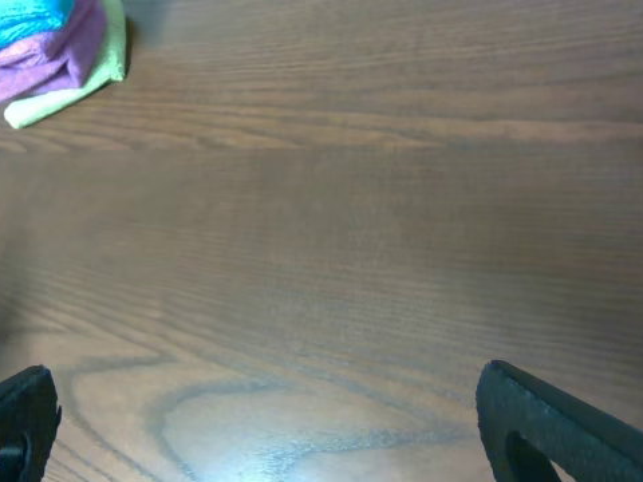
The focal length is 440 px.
Give the end-effector-frame move to the purple cloth located at x=35, y=48, all three parts. Use centimetres. Should be 21.7 cm left, 6.6 cm up and 37.8 cm forward.
